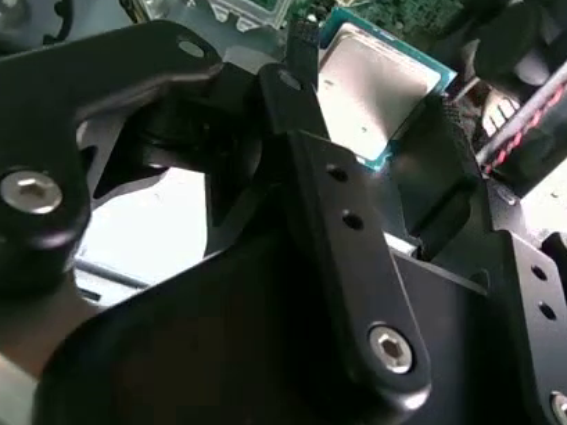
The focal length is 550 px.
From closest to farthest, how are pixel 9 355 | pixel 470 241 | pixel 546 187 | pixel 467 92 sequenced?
pixel 9 355 < pixel 470 241 < pixel 546 187 < pixel 467 92

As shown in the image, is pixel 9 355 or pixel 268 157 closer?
pixel 9 355

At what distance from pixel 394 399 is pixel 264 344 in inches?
0.68

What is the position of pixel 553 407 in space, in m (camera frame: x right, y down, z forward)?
(0.036, 0.026, 0.072)

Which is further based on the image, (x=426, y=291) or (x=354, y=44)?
(x=354, y=44)

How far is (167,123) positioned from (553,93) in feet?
0.440

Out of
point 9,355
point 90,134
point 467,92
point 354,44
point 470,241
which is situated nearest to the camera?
point 9,355

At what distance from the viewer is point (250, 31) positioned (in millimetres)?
301

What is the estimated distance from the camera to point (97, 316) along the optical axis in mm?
67

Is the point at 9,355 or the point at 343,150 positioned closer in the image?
the point at 9,355

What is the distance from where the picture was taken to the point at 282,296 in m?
0.077

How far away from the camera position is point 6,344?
6.5 cm

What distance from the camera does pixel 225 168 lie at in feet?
0.386

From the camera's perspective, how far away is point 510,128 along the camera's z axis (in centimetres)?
19.1

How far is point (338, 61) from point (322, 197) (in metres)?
0.071

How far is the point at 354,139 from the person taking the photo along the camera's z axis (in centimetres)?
16.0

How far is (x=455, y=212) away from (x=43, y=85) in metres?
0.090

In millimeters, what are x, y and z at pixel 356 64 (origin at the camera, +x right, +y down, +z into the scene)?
(20, -40, 144)

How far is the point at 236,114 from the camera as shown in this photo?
11.2 centimetres

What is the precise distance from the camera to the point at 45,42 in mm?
335

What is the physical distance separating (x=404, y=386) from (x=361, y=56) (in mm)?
100

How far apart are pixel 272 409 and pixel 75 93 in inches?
2.16

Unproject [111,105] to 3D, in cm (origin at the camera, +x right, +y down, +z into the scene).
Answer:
(-2.7, -1.7, 8.9)
